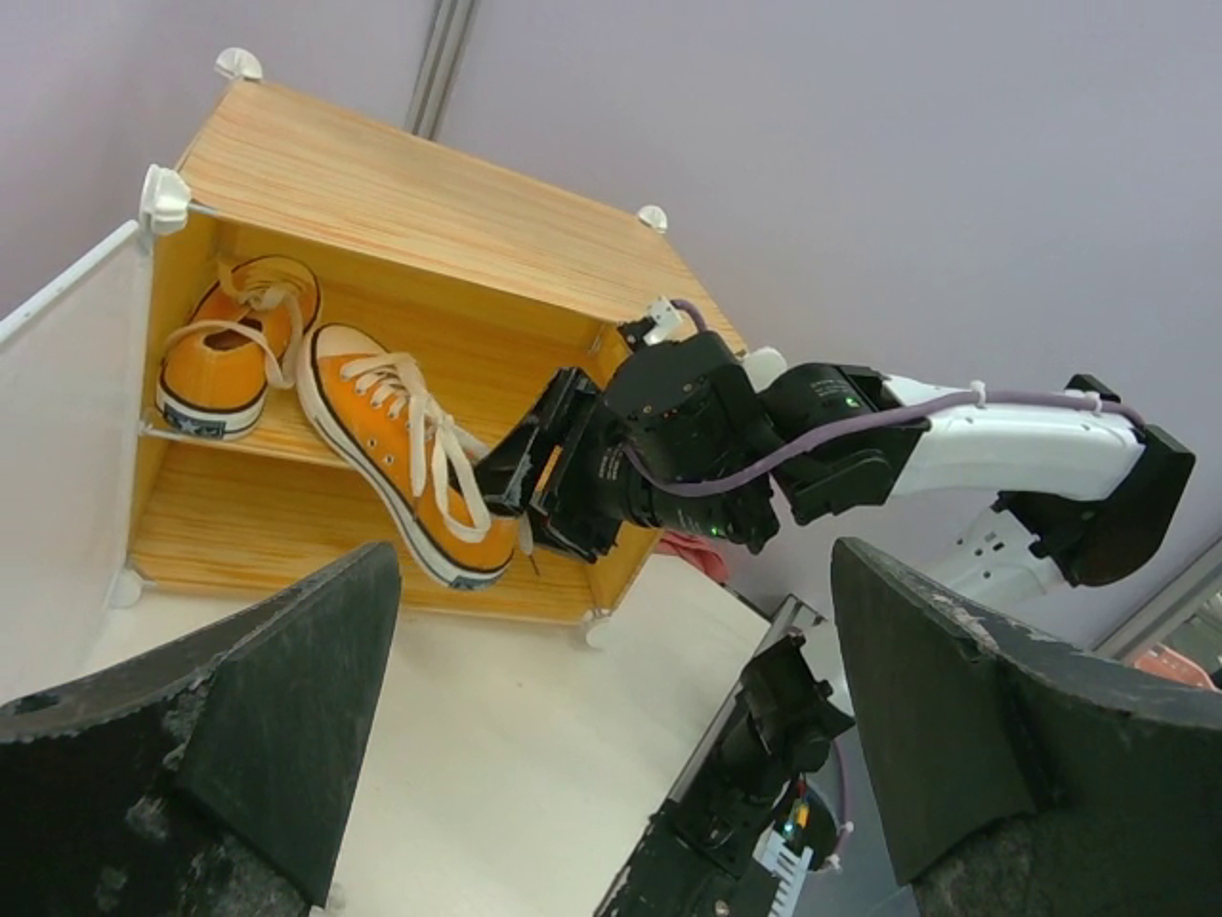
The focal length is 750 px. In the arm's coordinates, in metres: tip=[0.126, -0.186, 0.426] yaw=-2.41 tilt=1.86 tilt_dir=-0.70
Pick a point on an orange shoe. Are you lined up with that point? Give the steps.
Orange shoe: at (239, 342)
Going straight down, the gripper lands: below the image
Offset right in the image ≈ -0.189 m
Offset up in the image ≈ 0.350 m
Image right, in the arm's axes = (cos(yaw), sin(yaw)) = (cos(-2.41), sin(-2.41)) = (-0.744, -0.668)
Image up, in the arm's axes = (-sin(yaw), cos(yaw)) = (0.668, -0.744)
Move = offset right * image right + offset up * image up = -0.189 * (-0.744, -0.668) + 0.350 * (0.668, -0.744) = (0.374, -0.134) m
New position = tip + move = (0.126, -0.186) + (0.374, -0.134) = (0.500, -0.320) m
Length of the move = sqrt(0.374^2 + (-0.134)^2) = 0.397 m
Lined up (within 0.02 m)? 0.397 >= 0.02, so no
